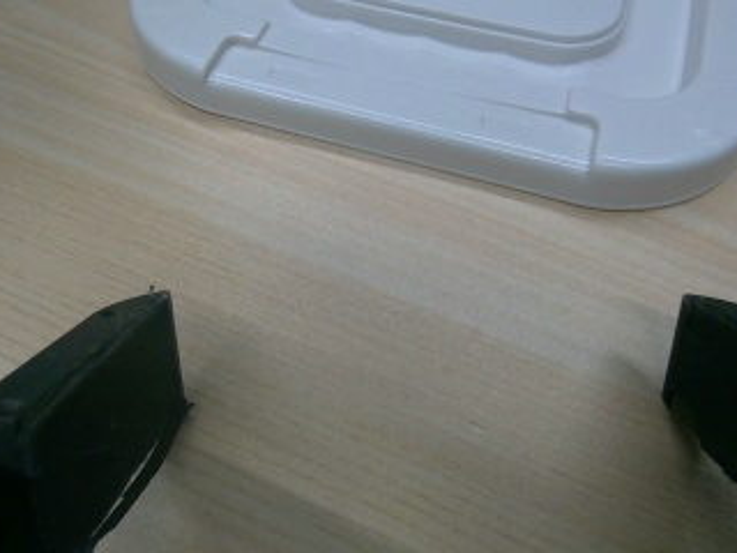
Is it more than 0.065 m from the camera to the point at x=309, y=282? Answer: Yep.
I need to know if the point at x=104, y=422 is closer than 0.03 m to the camera. Answer: Nope.
I'm trying to figure out if the point at x=480, y=441 or the point at x=236, y=215 is closer to the camera. Which? Answer: The point at x=480, y=441.
Depth estimate for the point at x=560, y=74, please. Give it in meters. Answer: 0.127 m.
Please tell me the depth of the point at x=358, y=514 as seen from the camera. Give it in meters. Answer: 0.088 m.
